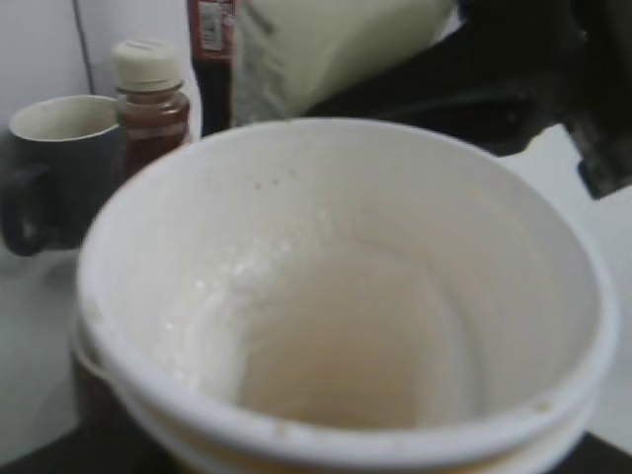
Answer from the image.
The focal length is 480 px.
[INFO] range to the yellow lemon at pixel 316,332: not in this picture
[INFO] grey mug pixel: 49,159
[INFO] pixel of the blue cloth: can't see any blue cloth
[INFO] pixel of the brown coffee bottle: 150,100
